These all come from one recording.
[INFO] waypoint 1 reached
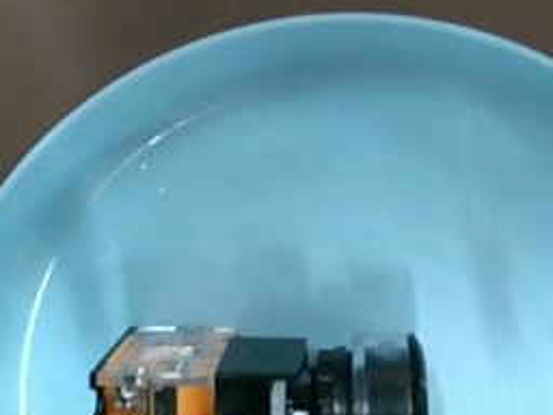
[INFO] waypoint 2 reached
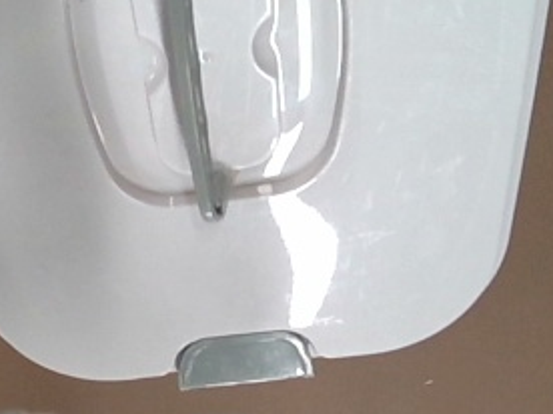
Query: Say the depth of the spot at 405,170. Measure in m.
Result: 0.321 metres
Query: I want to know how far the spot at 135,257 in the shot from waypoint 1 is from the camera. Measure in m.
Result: 0.190 metres
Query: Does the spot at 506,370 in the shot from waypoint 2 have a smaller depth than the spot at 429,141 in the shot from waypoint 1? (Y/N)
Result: N
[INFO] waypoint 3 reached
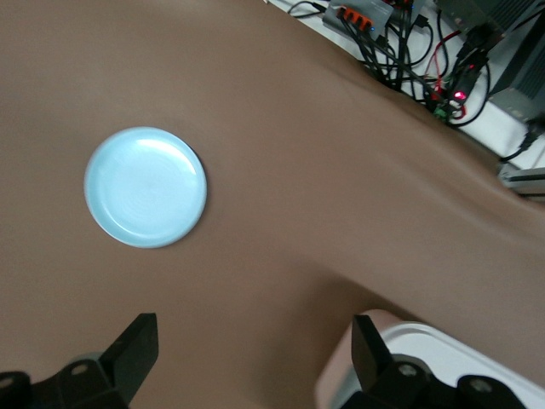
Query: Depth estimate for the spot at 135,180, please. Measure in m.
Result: 0.523 metres
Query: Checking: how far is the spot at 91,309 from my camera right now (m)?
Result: 0.530 metres
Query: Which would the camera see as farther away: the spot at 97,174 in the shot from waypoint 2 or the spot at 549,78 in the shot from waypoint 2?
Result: the spot at 549,78 in the shot from waypoint 2
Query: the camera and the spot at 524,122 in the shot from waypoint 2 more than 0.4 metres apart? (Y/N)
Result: N
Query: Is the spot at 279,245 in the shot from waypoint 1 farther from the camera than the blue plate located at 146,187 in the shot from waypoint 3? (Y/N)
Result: N
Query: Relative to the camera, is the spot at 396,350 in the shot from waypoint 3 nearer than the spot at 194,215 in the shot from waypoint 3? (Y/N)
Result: Y
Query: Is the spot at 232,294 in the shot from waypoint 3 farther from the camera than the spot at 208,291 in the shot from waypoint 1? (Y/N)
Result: Y
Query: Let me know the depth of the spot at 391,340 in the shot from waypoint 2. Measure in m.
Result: 0.372 metres
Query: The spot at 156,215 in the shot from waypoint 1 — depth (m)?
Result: 0.188 metres
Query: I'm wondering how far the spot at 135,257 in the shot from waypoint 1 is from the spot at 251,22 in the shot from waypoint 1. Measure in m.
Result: 0.059 metres
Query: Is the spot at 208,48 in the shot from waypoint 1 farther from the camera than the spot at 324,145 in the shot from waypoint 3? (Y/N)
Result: N
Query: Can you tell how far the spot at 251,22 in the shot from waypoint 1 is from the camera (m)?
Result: 0.188 metres
